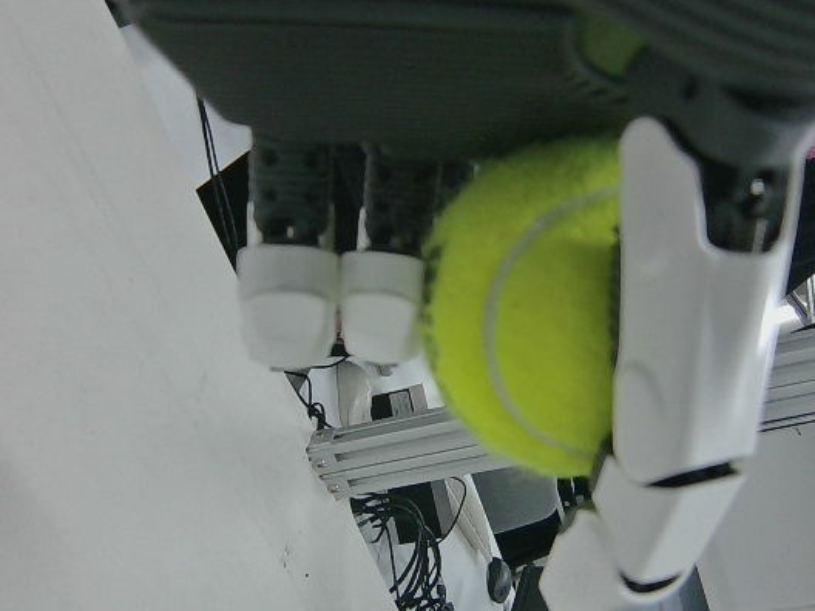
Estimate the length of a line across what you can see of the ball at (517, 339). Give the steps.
Real size ≈ 5.0 cm
Opposite edges: (512, 460), (526, 149)
Size in pixels = √((526 − 512)² + (460 − 149)²) = 311 px
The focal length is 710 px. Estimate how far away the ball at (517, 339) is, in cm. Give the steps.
Distance from the camera = focal length × real size ÷ size in pixels = 710 × 5.0 ÷ 311 = 11.4 cm
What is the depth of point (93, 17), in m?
0.528
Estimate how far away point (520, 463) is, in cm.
11.9
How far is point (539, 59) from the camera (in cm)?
8.4
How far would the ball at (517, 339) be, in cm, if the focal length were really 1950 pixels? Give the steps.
Distance from the camera = focal length × real size ÷ size in pixels = 1950 × 5.0 ÷ 311 = 31.4 cm
